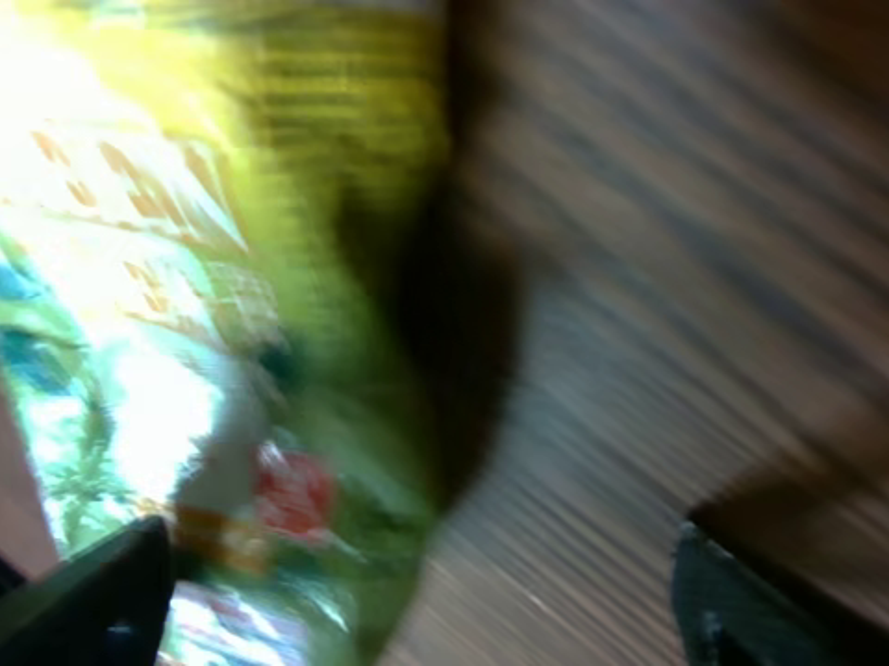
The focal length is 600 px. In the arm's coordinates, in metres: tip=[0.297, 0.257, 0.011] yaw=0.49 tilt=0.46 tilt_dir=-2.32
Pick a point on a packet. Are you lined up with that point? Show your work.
Packet: at (169, 154)
Spot straight below the gripper: (419, 550)
Error right in the picture ~ -0.027 m
Error up in the picture ~ 0.061 m
Picture right, in the arm's axes = (cos(yaw), sin(yaw)) = (cos(0.49), sin(0.49)) = (0.882, 0.471)
Picture up, in the arm's axes = (-sin(yaw), cos(yaw)) = (-0.471, 0.882)
Move = error right * picture right + error up * picture up = -0.027 * (0.882, 0.471) + 0.061 * (-0.471, 0.882) = (-0.053, 0.041) m
New position = tip + move = (0.297, 0.257) + (-0.053, 0.041) = (0.244, 0.298) m
Distance to move = sqrt((-0.053)**2 + 0.041**2) = 0.067 m
Lined up (within 0.02 m)? 0.067 >= 0.02, so no
